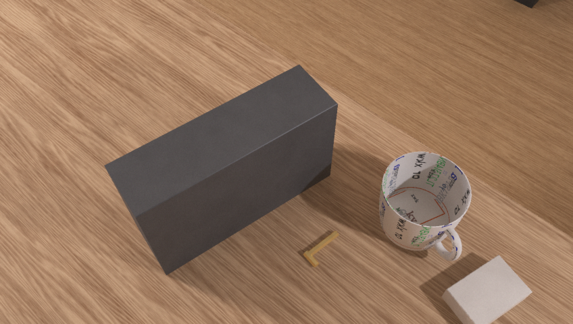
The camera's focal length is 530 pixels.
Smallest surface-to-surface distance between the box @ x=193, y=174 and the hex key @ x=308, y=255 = 7 cm
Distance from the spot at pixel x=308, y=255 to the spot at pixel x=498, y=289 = 22 cm
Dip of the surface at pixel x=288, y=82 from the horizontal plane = 0°
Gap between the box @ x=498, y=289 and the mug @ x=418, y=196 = 2 cm
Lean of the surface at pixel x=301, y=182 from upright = 0°
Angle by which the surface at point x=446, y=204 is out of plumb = 10°
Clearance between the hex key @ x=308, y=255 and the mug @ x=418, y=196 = 5 cm
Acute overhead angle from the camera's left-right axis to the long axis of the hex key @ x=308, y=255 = 39°
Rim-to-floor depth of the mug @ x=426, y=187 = 8 cm
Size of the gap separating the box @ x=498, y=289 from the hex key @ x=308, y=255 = 14 cm
